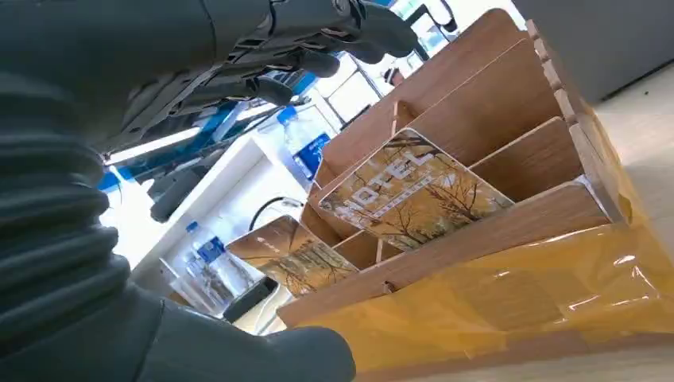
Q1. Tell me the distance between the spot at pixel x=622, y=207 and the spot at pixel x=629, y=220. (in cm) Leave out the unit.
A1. 0.4

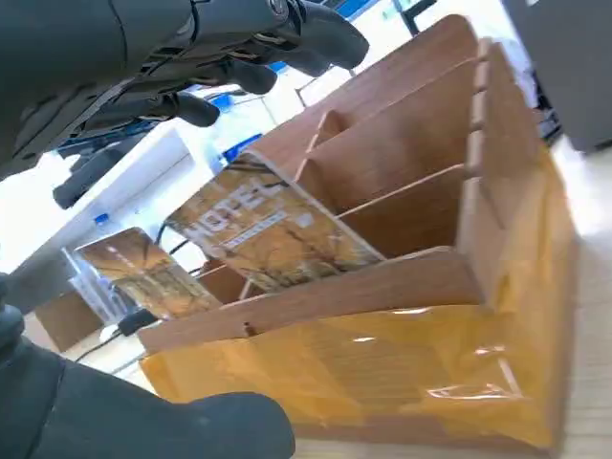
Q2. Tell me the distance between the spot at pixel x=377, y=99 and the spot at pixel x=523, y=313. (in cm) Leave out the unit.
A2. 17.3

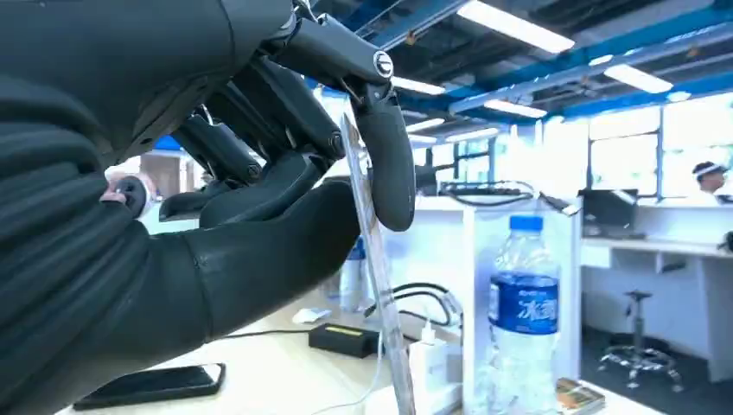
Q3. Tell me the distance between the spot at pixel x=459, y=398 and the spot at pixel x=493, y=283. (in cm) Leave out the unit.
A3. 13.3

